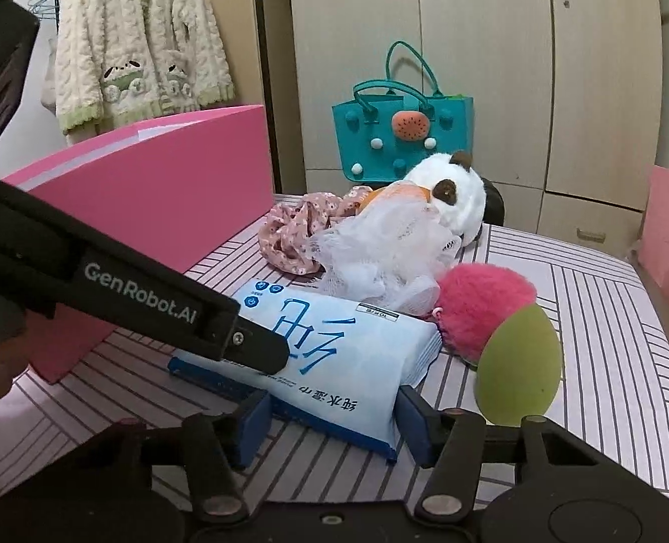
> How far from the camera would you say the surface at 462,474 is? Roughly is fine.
6 cm
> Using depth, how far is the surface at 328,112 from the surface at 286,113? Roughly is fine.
21 cm
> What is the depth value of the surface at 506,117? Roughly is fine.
86 cm
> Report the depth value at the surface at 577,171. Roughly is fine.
86 cm
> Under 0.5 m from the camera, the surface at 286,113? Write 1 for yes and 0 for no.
0
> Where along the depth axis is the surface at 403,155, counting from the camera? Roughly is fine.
82 cm
